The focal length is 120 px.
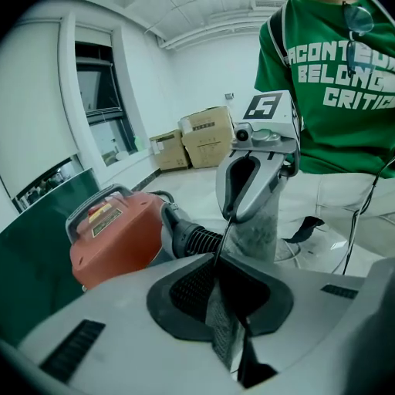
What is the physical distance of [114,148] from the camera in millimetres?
1398

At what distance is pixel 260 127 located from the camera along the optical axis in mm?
136

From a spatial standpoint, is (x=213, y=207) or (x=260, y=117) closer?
(x=260, y=117)

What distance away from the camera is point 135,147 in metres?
1.54

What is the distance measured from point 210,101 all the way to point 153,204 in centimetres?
279.9

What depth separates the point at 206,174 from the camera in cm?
127.4

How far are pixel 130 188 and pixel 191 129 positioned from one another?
3.145 ft

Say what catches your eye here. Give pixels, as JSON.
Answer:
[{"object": "dust bag", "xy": [256, 229]}]

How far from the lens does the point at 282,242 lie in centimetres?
42.9

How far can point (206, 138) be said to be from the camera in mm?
1197

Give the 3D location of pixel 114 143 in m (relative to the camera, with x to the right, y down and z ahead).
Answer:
(-1.164, -0.739, 1.389)

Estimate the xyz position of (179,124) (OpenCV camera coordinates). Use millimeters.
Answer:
(-226, -869, 1271)

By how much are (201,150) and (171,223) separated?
4.174 ft

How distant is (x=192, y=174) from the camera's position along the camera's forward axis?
4.502 ft

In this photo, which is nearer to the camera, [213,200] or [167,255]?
[167,255]

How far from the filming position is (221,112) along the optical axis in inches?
39.60

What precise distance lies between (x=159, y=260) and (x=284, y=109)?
274mm

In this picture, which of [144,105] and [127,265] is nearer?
[127,265]
